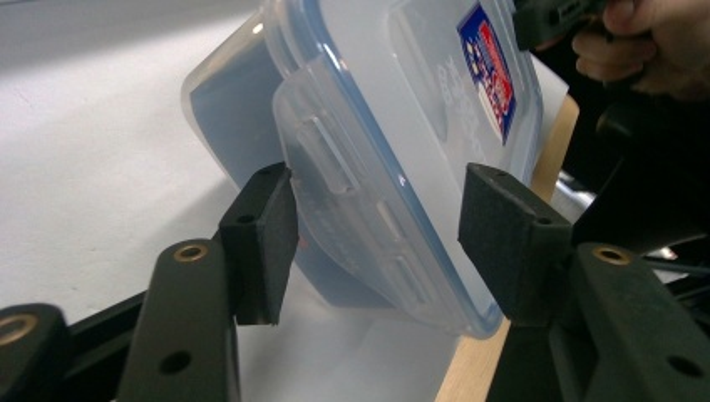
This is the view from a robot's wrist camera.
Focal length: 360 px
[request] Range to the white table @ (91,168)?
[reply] I'd say 14.6 centimeters.
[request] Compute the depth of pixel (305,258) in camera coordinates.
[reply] Depth: 14.5 centimeters.
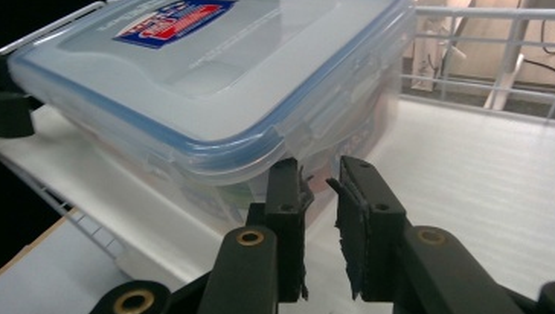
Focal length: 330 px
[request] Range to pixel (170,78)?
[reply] I'd say 16.5 centimeters.
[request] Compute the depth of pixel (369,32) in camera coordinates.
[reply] Depth: 14.1 centimeters.
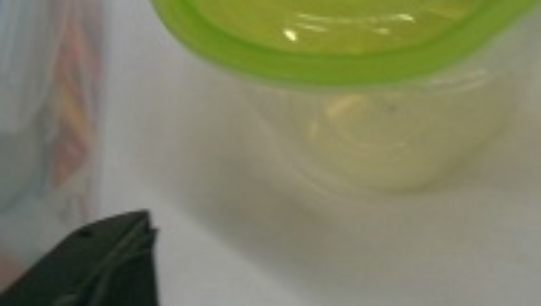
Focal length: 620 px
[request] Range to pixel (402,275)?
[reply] I'd say 15.5 centimeters.
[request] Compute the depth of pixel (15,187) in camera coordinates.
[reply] Depth: 15.7 centimeters.
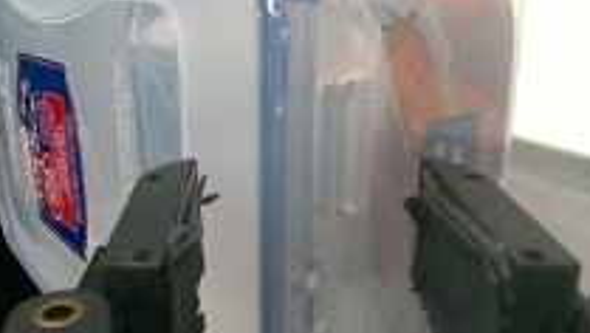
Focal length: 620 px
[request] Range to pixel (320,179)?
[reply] I'd say 9.2 centimeters.
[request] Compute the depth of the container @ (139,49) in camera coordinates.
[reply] Depth: 14.6 centimeters.
